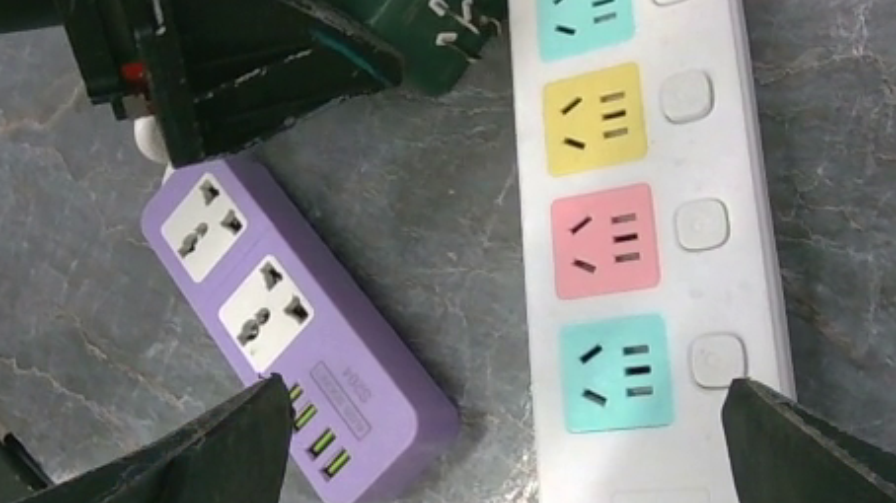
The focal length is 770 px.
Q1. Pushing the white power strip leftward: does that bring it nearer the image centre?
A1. Yes.

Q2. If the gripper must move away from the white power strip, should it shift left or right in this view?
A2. Left.

